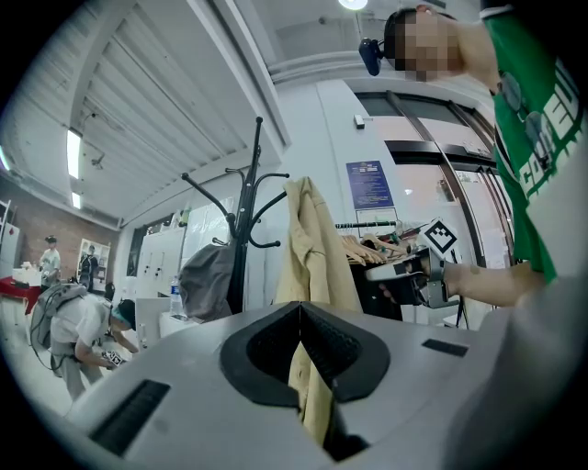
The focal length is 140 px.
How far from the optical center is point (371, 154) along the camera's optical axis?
3.450 feet

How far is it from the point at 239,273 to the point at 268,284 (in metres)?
0.63

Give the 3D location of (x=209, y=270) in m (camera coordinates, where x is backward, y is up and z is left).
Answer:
(-0.304, -0.088, 0.211)

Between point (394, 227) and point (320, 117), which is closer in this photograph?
point (394, 227)

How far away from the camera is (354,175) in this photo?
103.7cm

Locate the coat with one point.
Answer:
(312,249)

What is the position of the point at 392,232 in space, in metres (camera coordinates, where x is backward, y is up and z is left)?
(-0.672, 0.010, -0.531)

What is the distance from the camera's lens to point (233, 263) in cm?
32.9

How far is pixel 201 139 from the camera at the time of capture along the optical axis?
1177 millimetres

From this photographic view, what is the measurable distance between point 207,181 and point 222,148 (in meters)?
0.50

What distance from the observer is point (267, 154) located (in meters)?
1.21

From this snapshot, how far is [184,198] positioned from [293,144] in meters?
1.74

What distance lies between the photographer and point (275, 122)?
112.8 centimetres

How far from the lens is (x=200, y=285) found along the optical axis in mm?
287

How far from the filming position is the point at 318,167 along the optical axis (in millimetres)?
1167

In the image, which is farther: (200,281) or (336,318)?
(200,281)

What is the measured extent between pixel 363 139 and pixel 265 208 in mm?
1340

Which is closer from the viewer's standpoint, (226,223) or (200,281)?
(200,281)
